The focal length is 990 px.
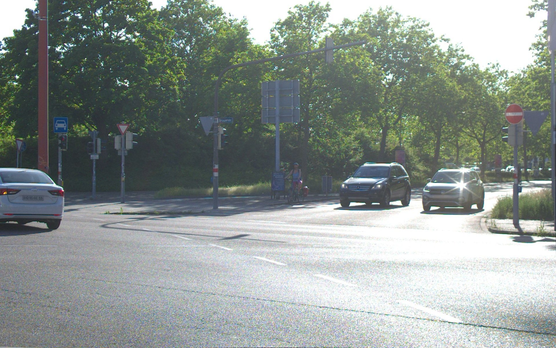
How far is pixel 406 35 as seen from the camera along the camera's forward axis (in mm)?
75580

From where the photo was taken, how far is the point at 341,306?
9963 mm

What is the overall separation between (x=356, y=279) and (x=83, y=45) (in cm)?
4440

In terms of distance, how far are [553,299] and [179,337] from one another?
452cm

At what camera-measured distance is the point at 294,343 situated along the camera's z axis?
8002mm

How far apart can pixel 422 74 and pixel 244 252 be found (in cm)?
6396

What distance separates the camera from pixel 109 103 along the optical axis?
193 ft

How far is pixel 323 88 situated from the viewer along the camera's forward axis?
59410 mm

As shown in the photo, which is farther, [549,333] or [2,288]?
[2,288]

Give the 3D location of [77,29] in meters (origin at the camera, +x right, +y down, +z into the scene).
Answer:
(-11.24, -7.90, 56.13)

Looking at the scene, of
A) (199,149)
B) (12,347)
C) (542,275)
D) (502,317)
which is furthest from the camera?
(199,149)

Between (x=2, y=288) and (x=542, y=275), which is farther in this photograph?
(x=542, y=275)

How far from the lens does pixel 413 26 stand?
247 ft

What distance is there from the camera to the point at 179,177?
196 ft

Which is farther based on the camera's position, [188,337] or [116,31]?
[116,31]

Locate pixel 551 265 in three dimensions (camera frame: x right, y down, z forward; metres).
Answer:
(4.10, 1.40, 14.75)

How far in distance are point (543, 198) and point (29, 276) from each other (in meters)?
23.0

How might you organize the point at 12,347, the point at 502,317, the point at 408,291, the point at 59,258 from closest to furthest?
the point at 12,347, the point at 502,317, the point at 408,291, the point at 59,258

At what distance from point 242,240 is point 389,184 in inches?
802

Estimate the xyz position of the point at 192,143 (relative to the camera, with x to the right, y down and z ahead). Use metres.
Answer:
(-5.37, -1.73, 63.50)

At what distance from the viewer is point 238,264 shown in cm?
1460

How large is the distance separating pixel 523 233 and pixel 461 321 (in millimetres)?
15187

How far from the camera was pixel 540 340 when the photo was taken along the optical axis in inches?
321
